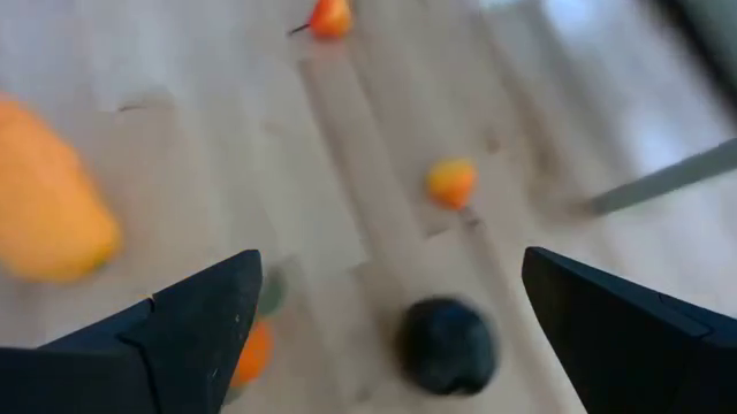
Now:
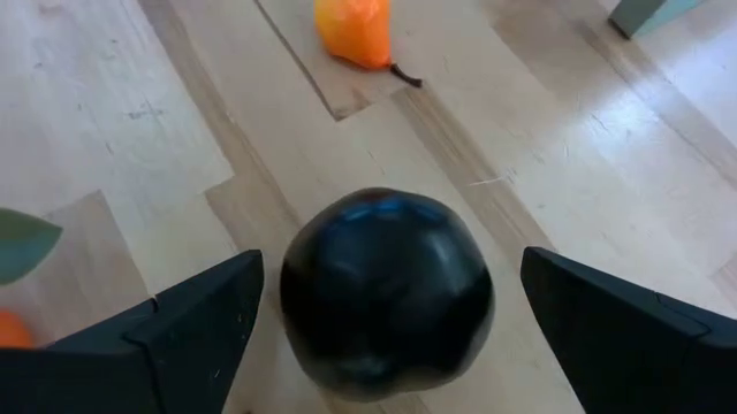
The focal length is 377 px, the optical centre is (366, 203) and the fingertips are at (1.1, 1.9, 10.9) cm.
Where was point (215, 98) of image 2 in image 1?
[361, 210]
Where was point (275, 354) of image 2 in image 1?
[381, 364]
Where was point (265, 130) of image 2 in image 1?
[386, 236]
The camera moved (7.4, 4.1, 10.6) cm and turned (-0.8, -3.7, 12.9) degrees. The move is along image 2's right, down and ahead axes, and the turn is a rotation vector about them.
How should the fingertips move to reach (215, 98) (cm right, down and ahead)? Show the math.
In image 1: (361, 210)
Lens distortion: small
Corrected for the turn = (361, 210) rotated by (0.8, 3.7, -12.9) degrees = (386, 203)
Disparity in x = 386 − 215 = 171 px
Pixels from centre = 386 − 366 = 20 px
Depth = (focal length × move right − pixels from centre × move ahead) ÷ disparity = (377 × 7.4 − 20 × 10.6) ÷ 171 = (2789.8 − 212) ÷ 171 = 2577.8 ÷ 171 = 15.1 cm
Right of the camera = (x − centre x) × depth ÷ focal length = (215 − 366) × 15.1 ÷ 377 = -6.0 cm
Down from the camera = (y − centre y) × depth ÷ focal length = (98 − 203) × 15.1 ÷ 377 = -4.2 cm
Offset = (right, down, depth) − fingertips = (-6.0, -4.2, 15.1) − (1.1, 1.9, 10.9) = (-7.1, -6.1, 4.2) cm
If I closed now, would that point be between the fingertips? no
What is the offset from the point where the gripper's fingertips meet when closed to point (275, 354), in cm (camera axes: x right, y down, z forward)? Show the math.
In image 1: (381, 364)
Lens distortion: small
Corrected for the turn = (381, 364) rotated by (0.8, 3.7, -12.9) degrees = (440, 349)
Disparity in x = 440 − 275 = 165 px
Pixels from centre = 440 − 366 = 74 px
Depth = (focal length × move right − pixels from centre × move ahead) ÷ disparity = (377 × 7.4 − 74 × 10.6) ÷ 165 = (2789.8 − 784.4) ÷ 165 = 2005.4 ÷ 165 = 12.2 cm
Right of the camera = (x − centre x) × depth ÷ focal length = (275 − 366) × 12.2 ÷ 377 = -2.9 cm
Down from the camera = (y − centre y) × depth ÷ focal length = (354 − 203) × 12.2 ÷ 377 = 4.9 cm
Offset = (right, down, depth) − fingertips = (-2.9, 4.9, 12.2) − (1.1, 1.9, 10.9) = (-4.0, 3.0, 1.3) cm
If I closed now, would that point be between the fingertips? no
